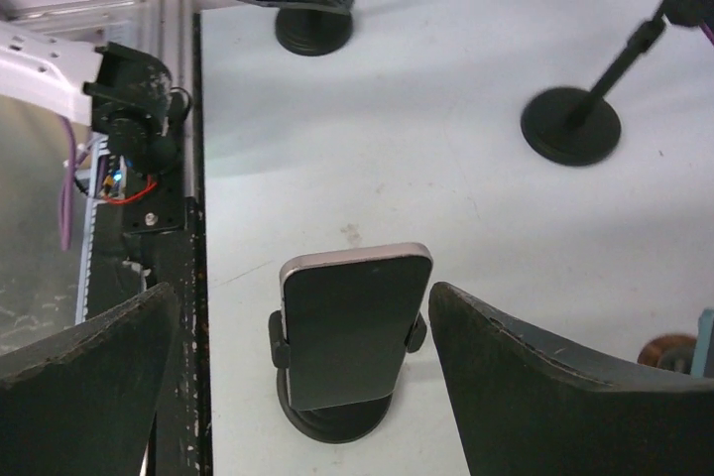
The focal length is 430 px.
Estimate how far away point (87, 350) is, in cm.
9.0
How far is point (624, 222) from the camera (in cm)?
47.3
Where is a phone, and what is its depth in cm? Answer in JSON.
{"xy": [353, 292], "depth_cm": 20.2}
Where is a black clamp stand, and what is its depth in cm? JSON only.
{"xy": [569, 118], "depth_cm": 51.1}
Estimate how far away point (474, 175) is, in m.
0.505
